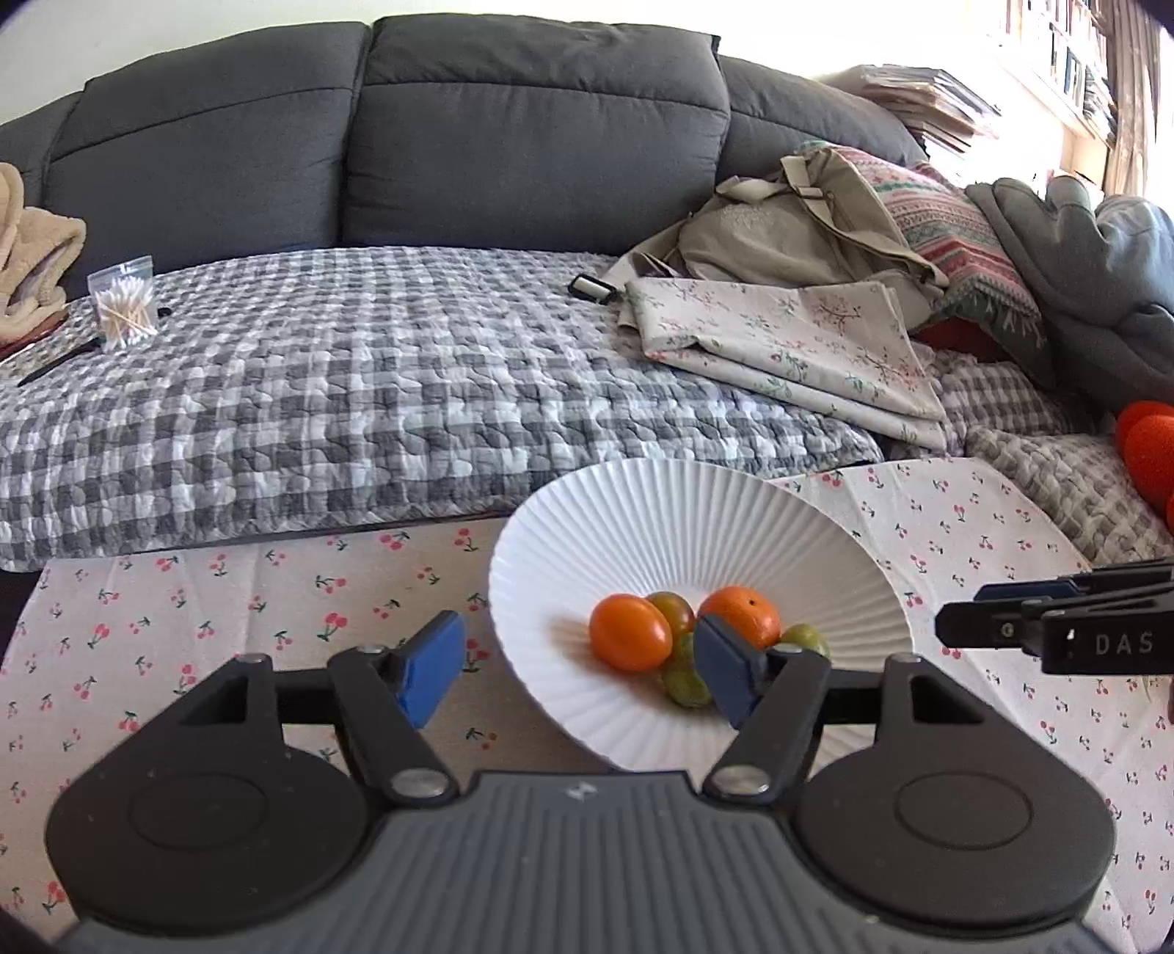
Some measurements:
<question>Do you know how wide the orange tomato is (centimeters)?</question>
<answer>3.7cm.</answer>
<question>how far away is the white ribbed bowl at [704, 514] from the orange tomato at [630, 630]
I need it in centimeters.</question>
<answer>11.7cm.</answer>
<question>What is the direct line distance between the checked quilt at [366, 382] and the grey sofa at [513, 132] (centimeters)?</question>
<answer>55.3cm.</answer>
